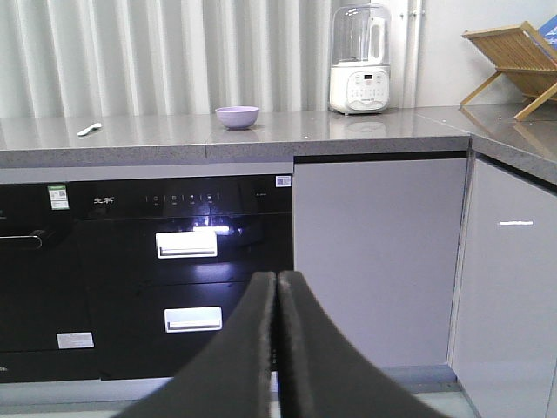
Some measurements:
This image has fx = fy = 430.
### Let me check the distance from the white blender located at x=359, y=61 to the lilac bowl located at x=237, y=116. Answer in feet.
1.8 feet

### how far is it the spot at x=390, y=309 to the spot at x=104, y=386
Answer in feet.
~3.0 feet

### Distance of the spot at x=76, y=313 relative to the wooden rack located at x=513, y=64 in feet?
It comes to 5.3 feet.

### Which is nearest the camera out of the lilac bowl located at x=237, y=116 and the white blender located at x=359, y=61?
Closer: the lilac bowl

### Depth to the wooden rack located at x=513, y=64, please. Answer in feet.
The depth is 4.9 feet.

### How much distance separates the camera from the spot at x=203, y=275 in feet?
4.1 feet from the camera.

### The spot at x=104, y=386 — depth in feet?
4.4 feet, roughly.

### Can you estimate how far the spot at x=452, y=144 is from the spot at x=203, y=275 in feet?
2.5 feet or so.

